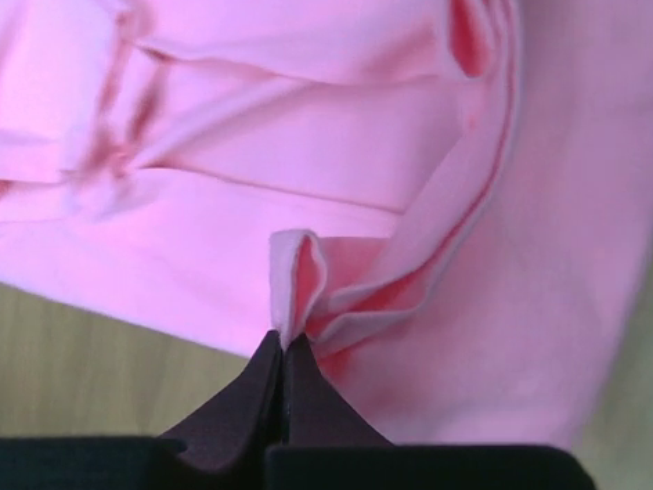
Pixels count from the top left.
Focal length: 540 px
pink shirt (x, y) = (280,146)
